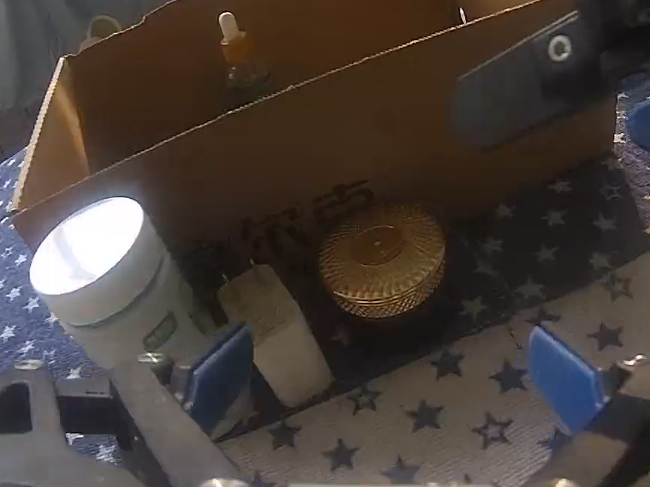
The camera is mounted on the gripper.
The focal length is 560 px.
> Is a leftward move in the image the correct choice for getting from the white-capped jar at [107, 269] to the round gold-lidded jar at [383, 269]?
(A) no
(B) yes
(A)
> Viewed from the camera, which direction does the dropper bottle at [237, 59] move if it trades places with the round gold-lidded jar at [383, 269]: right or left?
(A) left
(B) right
(B)
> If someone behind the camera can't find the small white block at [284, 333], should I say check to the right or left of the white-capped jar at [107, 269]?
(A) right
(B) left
(A)
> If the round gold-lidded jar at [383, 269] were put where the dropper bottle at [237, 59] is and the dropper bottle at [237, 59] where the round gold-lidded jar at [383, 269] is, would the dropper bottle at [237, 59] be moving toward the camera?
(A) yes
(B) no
(A)
